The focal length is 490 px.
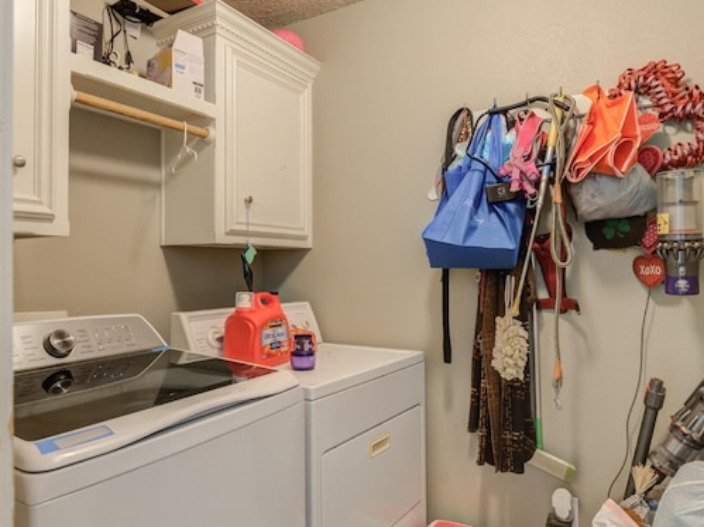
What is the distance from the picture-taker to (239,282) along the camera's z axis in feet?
7.49

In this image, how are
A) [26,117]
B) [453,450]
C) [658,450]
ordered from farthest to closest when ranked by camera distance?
[453,450], [658,450], [26,117]

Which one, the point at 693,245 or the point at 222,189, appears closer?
the point at 693,245

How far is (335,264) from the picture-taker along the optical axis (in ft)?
7.25

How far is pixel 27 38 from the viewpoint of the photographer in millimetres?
1183

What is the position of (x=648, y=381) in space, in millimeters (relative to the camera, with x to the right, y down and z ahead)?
(954, 379, 1595)

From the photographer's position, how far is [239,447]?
1.04m

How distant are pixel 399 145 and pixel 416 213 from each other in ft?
0.98

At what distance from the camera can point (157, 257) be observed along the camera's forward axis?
1897 mm

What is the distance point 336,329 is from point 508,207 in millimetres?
970

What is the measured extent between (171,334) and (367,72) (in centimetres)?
135

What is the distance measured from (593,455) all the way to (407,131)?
1376mm

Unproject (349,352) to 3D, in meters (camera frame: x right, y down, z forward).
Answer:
(-0.01, 0.35, 1.92)

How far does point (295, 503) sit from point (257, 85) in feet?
4.87

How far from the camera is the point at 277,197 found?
202 cm

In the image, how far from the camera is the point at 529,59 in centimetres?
178

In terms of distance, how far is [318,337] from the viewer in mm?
2179

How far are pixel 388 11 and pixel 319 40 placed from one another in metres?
0.35

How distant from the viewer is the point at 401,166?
2.04 meters

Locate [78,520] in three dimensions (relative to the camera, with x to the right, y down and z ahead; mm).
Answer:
(-423, 398, 756)

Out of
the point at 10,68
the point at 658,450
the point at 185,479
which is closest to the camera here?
the point at 10,68

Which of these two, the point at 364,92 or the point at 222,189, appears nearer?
the point at 222,189
